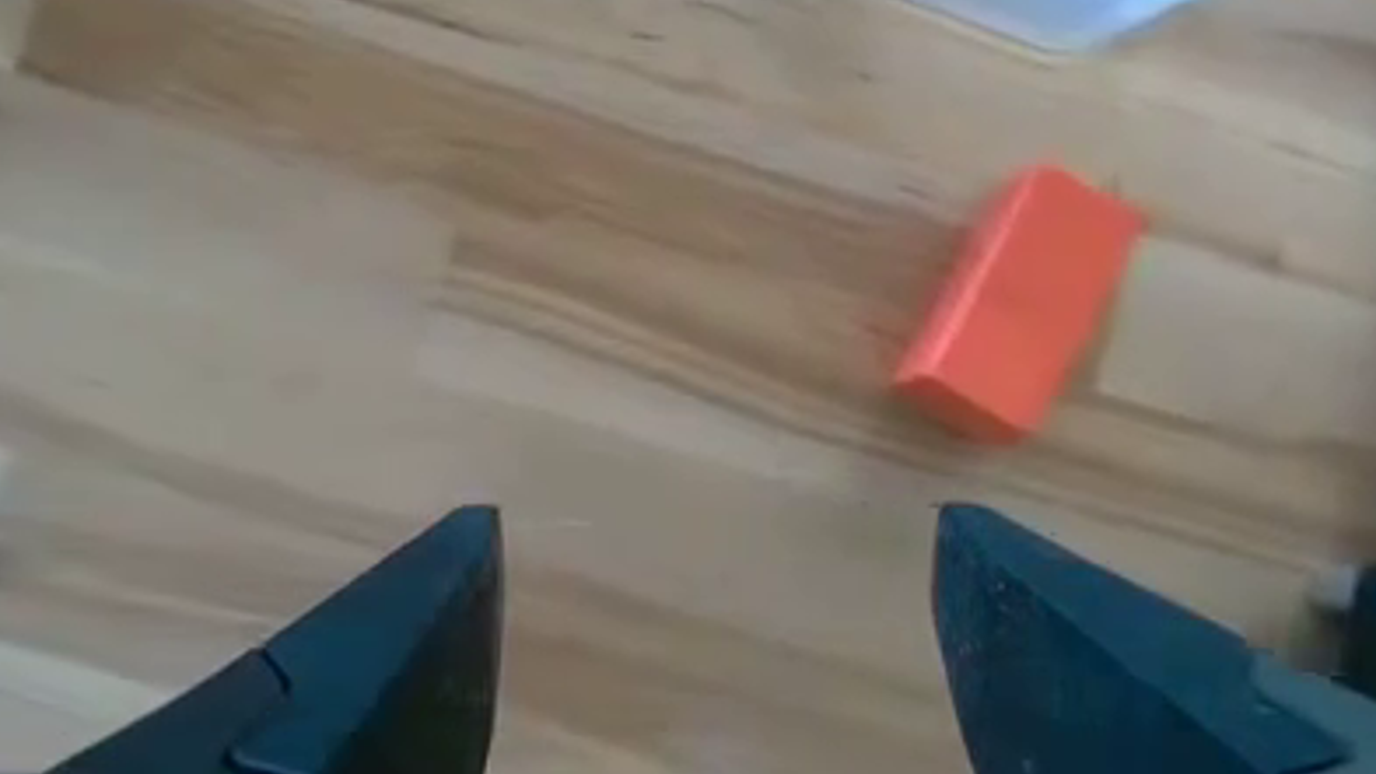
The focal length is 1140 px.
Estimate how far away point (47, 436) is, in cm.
26.8
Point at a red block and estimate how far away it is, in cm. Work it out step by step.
Position in the image: (1017, 299)
Opposite edges: (956, 431), (1085, 183)
Span in pixels = √((1085 − 956)² + (431 − 183)²) = 280 px
Real span ≈ 6.6 cm
Distance from the camera = focal length × real span ÷ span in pixels = 1140 × 6.6 ÷ 280 = 26.9 cm
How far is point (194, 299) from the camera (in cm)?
27.5
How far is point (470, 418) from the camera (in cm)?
27.7
